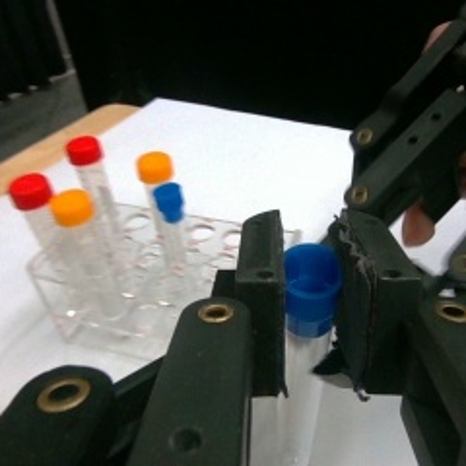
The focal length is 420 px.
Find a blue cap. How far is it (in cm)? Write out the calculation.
Pixel: (311, 261)
Opposite edges: (311, 243), (315, 336)
Size in the image = √((315 − 311)² + (336 − 243)²) = 93 px
True size ≈ 2.0 cm
Distance from the camera = focal length × true size ÷ size in the image = 420 × 2.0 ÷ 93 = 9.0 cm
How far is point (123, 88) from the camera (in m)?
1.506
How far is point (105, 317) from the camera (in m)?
0.275
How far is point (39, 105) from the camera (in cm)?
222.2
